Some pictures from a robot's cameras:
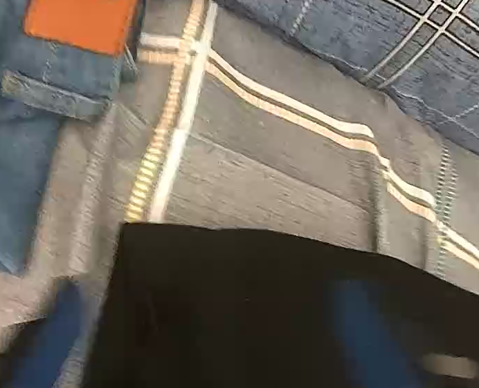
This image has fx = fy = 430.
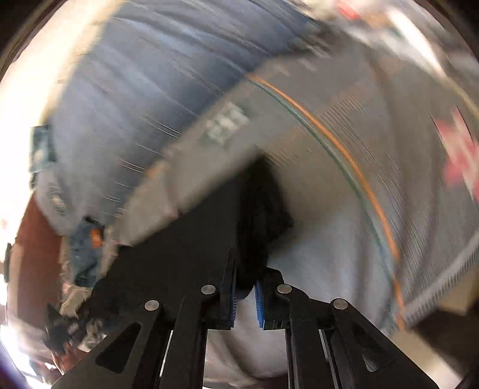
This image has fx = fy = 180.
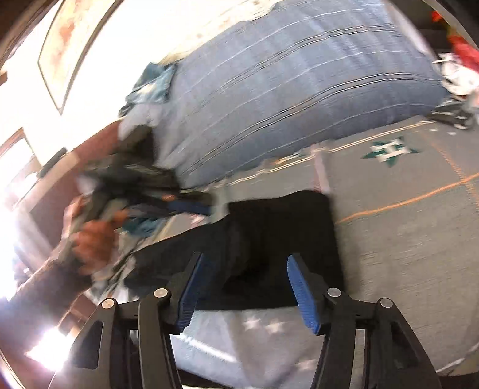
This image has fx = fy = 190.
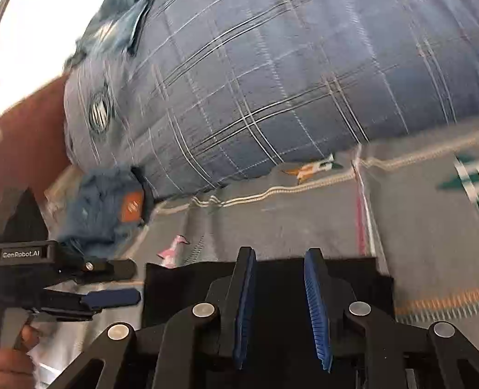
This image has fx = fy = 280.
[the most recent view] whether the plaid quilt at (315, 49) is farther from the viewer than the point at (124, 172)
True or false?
False.
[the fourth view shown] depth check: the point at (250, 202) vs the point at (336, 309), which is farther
The more distant is the point at (250, 202).
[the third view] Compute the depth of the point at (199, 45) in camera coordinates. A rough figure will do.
About 46 cm from the camera.
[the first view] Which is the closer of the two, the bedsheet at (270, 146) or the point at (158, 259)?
The point at (158, 259) is closer to the camera.
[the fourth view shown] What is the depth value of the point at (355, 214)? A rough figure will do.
It's roughly 27 cm from the lens.
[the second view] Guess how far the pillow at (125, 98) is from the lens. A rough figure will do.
The depth is 34 cm.
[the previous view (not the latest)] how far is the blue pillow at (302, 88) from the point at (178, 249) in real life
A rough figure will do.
Straight line: 45 cm.
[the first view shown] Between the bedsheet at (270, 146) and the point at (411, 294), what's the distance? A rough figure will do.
Approximately 13 cm.
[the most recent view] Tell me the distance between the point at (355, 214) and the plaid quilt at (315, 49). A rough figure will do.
They're about 27 cm apart.
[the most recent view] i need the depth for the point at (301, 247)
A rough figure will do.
I'd estimate 28 cm.
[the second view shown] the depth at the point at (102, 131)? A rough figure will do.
Maybe 38 cm.
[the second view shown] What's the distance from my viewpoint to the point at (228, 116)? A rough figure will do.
Approximately 26 cm.
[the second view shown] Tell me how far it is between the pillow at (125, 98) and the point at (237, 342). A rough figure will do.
About 53 cm.
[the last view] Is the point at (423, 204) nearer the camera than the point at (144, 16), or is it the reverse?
The point at (423, 204) is nearer.
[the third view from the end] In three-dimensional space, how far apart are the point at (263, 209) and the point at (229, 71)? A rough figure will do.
Somewhere around 37 cm.
